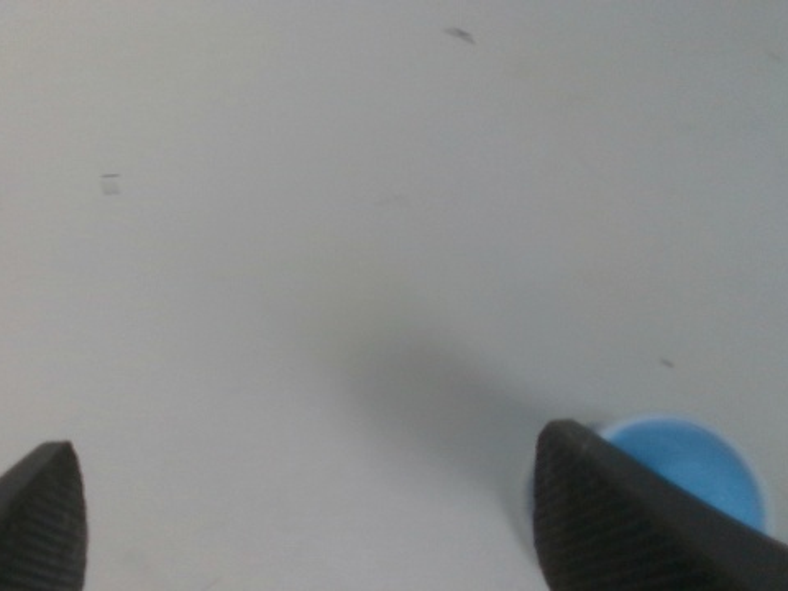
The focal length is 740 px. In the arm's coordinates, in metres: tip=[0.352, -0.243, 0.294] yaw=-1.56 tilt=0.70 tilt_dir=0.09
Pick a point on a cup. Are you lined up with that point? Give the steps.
Cup: pixel (693, 470)
Spot straight below the gripper: (353, 519)
Gap right in the image ~ 0.165 m
Gap up in the image ~ 0.015 m
Image right, in the arm's axes = (cos(yaw), sin(yaw)) = (cos(-1.56), sin(-1.56)) = (0.011, -1.000)
Image up, in the arm's axes = (-sin(yaw), cos(yaw)) = (1.000, 0.011)
Move = gap right * image right + gap up * image up = 0.165 * (0.011, -1.000) + 0.015 * (1.000, 0.011) = (0.017, -0.165) m
Target = tip + move = (0.352, -0.243) + (0.017, -0.165) = (0.369, -0.408) m
Distance to move = sqrt(0.017**2 + (-0.165)**2) = 0.166 m
Lined up (within 0.02 m)? 0.166 >= 0.02, so no
